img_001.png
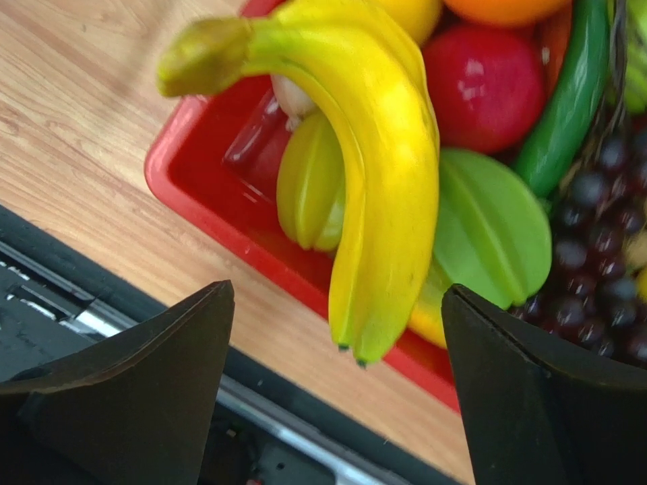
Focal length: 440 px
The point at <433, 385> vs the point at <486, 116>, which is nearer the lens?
The point at <486, 116>.
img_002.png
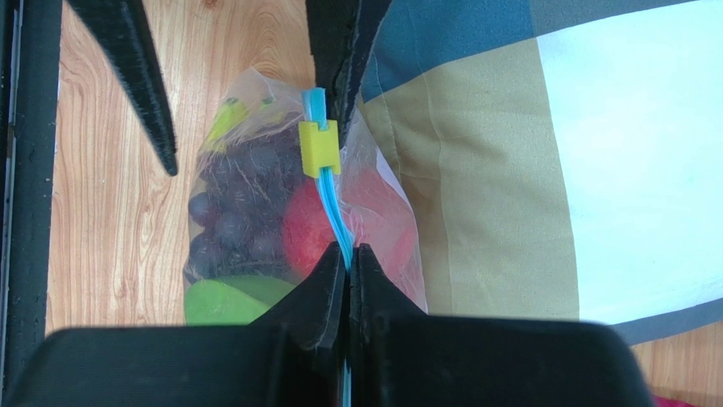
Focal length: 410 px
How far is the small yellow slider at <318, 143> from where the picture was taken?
10.3 cm.
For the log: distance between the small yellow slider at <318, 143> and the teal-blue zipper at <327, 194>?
1.5 cm.
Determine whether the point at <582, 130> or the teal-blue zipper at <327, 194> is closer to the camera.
The teal-blue zipper at <327, 194>.
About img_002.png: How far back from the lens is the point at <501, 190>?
27.0 cm.
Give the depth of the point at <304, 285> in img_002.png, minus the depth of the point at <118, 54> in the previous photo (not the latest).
-19.6 cm.
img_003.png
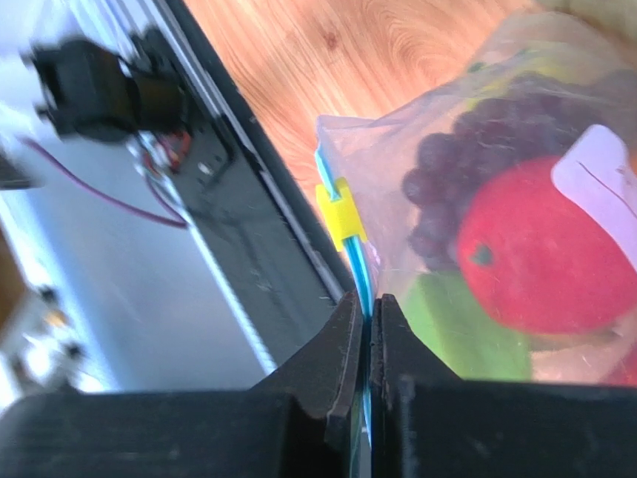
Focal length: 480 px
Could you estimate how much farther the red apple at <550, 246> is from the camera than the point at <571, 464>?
15.6 cm.
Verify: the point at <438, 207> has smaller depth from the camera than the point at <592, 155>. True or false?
False.
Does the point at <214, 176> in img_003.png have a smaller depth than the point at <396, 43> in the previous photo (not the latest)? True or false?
False.
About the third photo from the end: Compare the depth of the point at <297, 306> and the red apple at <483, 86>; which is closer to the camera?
The red apple at <483, 86>.
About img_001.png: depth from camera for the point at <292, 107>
26.0 cm.
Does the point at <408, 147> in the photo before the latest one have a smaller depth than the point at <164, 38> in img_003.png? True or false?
True.
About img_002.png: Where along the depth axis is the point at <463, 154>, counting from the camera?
27.9 cm.
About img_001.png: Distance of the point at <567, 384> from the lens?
6.6 cm.
